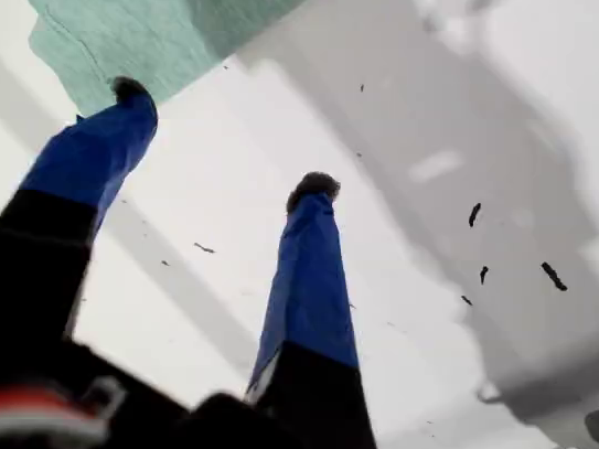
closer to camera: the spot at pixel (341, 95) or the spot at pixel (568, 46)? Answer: the spot at pixel (568, 46)
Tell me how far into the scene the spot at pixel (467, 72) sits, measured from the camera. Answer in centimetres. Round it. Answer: ~16 cm
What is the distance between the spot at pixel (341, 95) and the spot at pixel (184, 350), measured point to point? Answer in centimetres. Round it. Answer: ~20 cm
